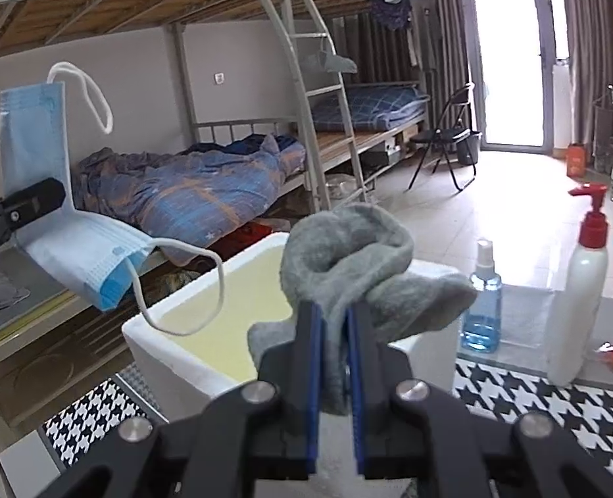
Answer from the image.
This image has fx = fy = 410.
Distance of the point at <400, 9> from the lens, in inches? I'd say 99.8 in.
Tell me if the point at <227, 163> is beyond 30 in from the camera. Yes.
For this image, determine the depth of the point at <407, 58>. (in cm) Roughly 351.4 cm.
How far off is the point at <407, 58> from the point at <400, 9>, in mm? Best guess: 1022 mm.
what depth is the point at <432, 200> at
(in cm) Maybe 275.5 cm.
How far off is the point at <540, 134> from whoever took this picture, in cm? It's 329.7 cm away.
